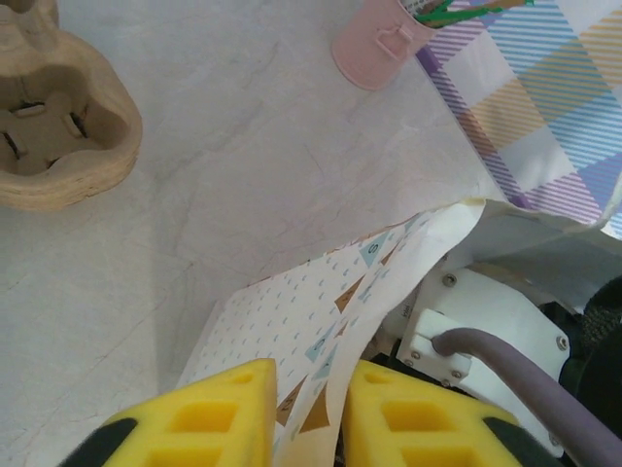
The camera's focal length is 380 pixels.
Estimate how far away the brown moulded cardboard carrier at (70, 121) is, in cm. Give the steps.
Actual size ≈ 11.5 cm
Endpoints: (70, 34), (70, 203)
Size in the image = 203 - 34 = 169 px
Depth = focal length * actual size / size in the image = 380 * 11.5 / 169 = 25.9 cm
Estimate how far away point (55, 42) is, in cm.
25.3
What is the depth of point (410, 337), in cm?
14.0
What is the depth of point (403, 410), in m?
0.07
